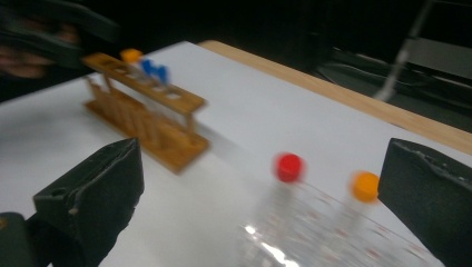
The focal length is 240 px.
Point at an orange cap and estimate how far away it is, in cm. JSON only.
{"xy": [364, 186], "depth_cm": 16.3}
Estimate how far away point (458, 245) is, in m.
0.062
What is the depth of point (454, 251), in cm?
6.3
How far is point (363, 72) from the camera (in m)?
1.827
